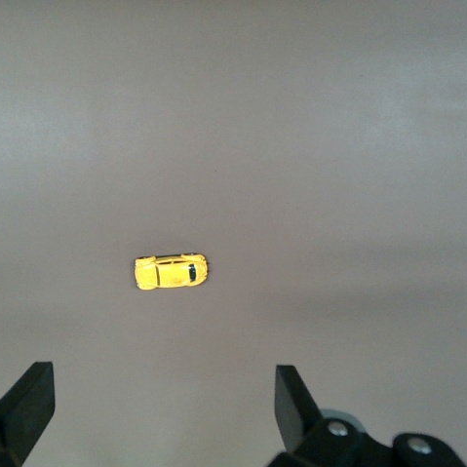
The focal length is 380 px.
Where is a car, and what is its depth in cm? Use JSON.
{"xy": [180, 270], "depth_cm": 53.2}
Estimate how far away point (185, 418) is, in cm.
60.6
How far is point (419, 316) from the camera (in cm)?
55.9
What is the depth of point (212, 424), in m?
0.606
